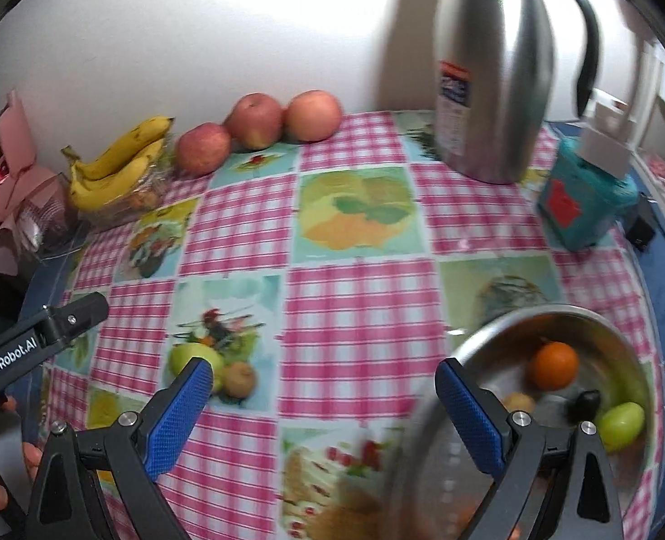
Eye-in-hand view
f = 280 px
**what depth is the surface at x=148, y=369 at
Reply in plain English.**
Measured from the camera, the surface at x=148, y=369 is 21.2 centimetres away.

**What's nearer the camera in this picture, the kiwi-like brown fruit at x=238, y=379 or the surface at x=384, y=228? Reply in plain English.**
In this photo, of the kiwi-like brown fruit at x=238, y=379 and the surface at x=384, y=228, the one closer to the camera is the kiwi-like brown fruit at x=238, y=379.

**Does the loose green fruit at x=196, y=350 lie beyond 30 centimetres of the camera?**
No

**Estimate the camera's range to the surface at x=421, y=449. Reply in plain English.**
The camera is separated from the surface at x=421, y=449 by 13.6 centimetres.

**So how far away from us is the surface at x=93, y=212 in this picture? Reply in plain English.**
Seen from the camera, the surface at x=93, y=212 lies at a depth of 29.9 centimetres.

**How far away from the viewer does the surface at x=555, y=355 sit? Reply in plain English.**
The distance from the camera to the surface at x=555, y=355 is 13.3 centimetres.

